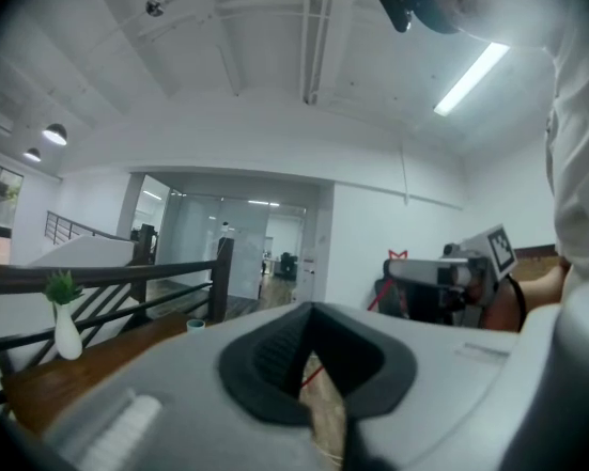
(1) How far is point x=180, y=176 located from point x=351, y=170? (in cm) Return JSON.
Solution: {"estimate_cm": 405.9}
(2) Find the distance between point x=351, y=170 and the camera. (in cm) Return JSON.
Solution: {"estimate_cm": 199.1}
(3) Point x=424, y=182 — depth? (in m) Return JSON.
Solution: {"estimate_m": 2.002}
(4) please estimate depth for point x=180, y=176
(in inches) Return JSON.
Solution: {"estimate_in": 138.4}
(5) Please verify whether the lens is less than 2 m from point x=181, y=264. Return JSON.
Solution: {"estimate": true}
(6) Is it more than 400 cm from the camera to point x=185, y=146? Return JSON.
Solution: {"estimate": false}
